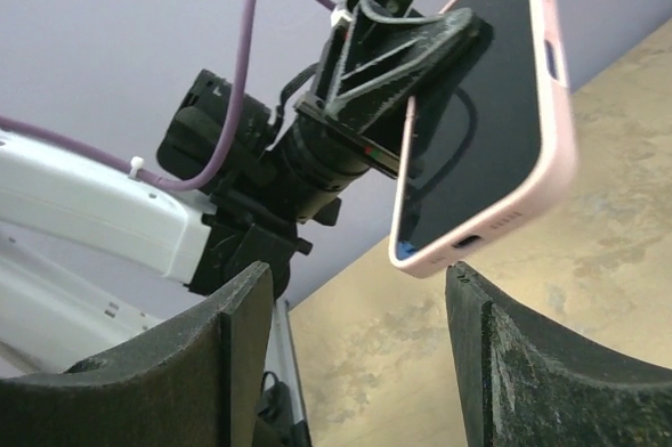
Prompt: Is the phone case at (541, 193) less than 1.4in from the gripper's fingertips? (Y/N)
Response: N.

